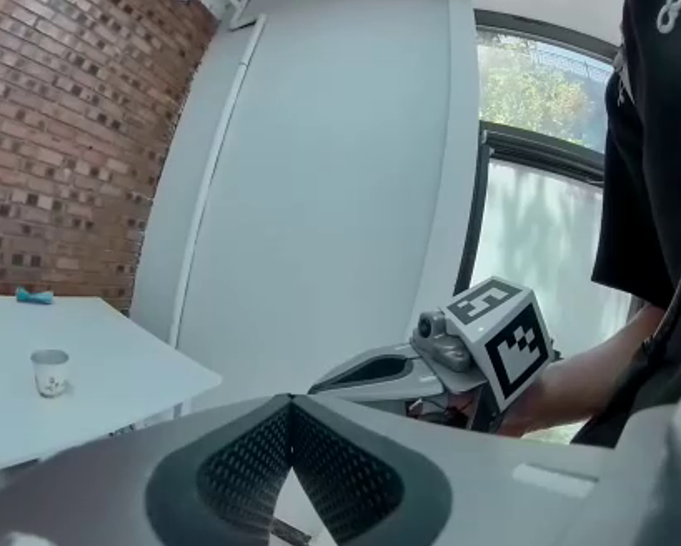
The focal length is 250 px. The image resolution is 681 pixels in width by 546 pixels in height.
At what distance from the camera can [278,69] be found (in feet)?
2.99

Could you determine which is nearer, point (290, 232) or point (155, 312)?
point (290, 232)

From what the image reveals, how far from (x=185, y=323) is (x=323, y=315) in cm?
63.0

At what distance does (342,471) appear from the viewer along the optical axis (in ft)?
0.23

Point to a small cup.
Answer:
[52, 373]

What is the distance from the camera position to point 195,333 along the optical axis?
0.92m

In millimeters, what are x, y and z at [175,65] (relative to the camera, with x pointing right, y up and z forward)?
(-813, 1116, 917)

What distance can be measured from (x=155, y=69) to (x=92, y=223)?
0.84 metres

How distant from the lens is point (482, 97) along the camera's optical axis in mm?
958

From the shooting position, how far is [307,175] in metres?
0.84

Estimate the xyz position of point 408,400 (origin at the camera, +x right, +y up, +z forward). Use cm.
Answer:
(5.4, -9.5, 17.9)

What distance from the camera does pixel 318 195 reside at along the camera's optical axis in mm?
829

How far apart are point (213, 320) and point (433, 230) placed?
2.757 ft

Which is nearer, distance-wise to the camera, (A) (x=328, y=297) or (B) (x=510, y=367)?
(B) (x=510, y=367)

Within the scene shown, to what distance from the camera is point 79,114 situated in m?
0.58

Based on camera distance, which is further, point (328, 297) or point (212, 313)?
point (212, 313)

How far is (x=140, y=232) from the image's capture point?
102.7 cm

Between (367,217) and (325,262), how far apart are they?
7.61 inches
